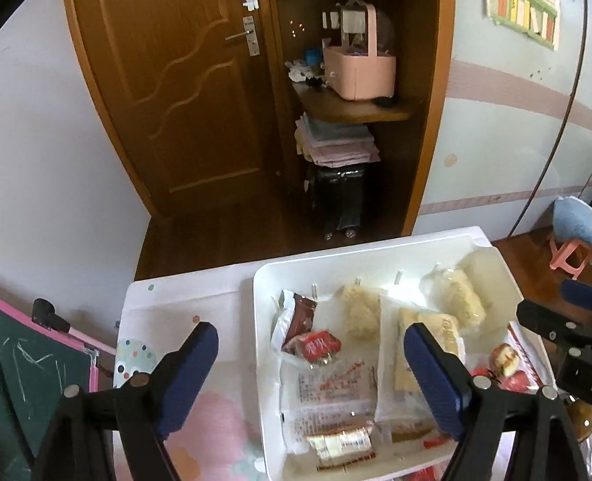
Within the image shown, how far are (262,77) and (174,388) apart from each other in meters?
1.247

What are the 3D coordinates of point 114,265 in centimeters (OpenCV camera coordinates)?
(-84.9, 10.3, 103.4)

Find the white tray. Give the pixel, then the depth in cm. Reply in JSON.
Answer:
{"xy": [261, 352], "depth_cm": 25.0}

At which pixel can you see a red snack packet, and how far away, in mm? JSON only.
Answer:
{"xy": [315, 346], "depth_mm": 276}

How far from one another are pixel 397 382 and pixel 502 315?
173 millimetres

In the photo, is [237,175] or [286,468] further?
[237,175]

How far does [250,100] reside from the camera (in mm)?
1109

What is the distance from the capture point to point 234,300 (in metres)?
0.379

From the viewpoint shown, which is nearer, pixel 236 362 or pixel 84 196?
pixel 236 362

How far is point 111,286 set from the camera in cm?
97.4

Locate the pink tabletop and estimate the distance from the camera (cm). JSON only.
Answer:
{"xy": [219, 451], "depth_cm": 23.8}

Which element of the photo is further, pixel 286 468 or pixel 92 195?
pixel 92 195

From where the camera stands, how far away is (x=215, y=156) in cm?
130.0

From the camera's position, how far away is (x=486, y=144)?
69.6 centimetres

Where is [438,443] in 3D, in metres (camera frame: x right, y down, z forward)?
(0.152, 0.218, 0.194)

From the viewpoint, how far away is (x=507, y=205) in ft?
3.142

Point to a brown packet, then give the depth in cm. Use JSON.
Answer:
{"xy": [299, 313], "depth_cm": 32.4}

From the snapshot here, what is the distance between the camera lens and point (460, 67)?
0.498 meters

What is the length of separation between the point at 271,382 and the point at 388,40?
0.867 meters

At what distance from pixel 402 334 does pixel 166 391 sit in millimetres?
264

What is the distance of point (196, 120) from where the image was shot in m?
1.128
